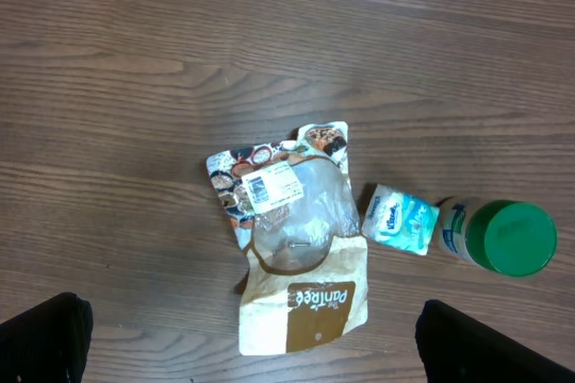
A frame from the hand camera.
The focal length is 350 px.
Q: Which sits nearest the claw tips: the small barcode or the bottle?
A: the small barcode
